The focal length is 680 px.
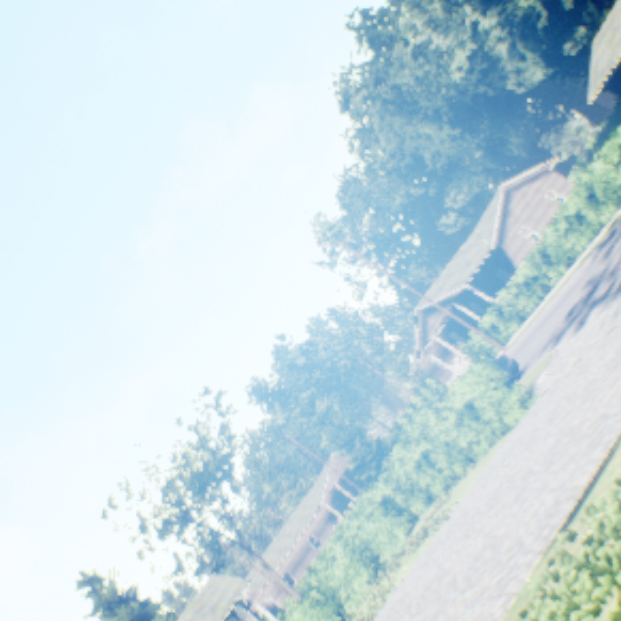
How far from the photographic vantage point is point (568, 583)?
5379 mm

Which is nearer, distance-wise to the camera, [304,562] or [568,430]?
[568,430]

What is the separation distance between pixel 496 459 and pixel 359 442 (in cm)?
4632

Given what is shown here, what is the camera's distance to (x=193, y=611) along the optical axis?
3930 cm

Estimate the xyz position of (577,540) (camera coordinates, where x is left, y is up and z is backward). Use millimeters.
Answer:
(-2608, -2282, -6921)

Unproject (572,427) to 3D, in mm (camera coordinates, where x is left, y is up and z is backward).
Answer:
(-4399, -2000, -11869)

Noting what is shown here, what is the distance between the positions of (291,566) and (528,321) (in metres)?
46.5

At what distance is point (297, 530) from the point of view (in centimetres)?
7681

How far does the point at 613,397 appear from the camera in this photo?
10708 millimetres

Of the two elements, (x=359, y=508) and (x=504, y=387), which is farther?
(x=359, y=508)

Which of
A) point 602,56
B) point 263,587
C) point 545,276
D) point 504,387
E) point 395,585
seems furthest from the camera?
point 263,587

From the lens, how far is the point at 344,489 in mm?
80122

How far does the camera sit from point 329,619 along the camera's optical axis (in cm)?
2507

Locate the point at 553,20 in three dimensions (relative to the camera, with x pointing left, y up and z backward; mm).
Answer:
(-20408, 24528, -59436)

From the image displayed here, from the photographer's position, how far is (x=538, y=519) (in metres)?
9.16

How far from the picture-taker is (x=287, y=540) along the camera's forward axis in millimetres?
76848

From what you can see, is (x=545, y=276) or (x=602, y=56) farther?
(x=602, y=56)

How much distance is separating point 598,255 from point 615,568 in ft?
90.7

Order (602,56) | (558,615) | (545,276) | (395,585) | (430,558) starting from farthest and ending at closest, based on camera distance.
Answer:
(602,56) > (545,276) > (395,585) > (430,558) > (558,615)

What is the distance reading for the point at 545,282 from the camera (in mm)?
38569

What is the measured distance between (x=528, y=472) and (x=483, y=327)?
33111mm

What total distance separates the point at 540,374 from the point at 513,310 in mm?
21066

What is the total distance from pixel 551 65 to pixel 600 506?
63.7 m
